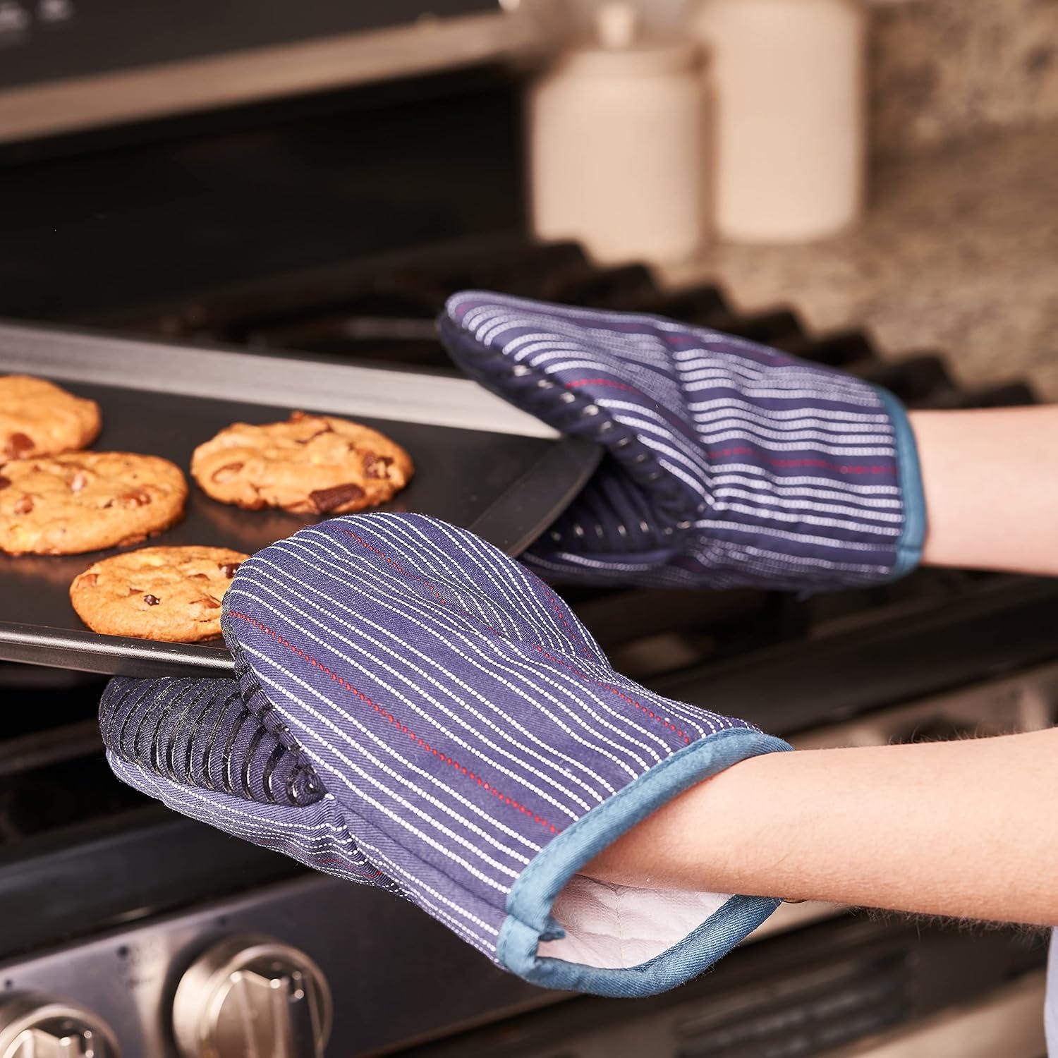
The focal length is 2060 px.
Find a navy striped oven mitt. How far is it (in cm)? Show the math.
Location: (444, 747)
Edges: (120, 678), (771, 906)
Size in pixels = sqrt((771 - 120)^2 + (906 - 678)^2) = 690 px
Real size: about 25.3 cm
Distance = focal length * real size / size in pixels = 2060 * 25.3 / 690 = 75.5 cm
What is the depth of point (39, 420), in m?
1.02
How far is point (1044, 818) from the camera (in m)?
0.73
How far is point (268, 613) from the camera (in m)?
0.79
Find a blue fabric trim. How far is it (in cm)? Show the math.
Location: (598, 838)
Edges: (534, 982), (765, 734)
Size in pixels = sqrt((765 - 534)^2 + (982 - 734)^2) = 339 px
Real size: about 11.8 cm
Distance = focal length * real size / size in pixels = 2060 * 11.8 / 339 = 71.7 cm
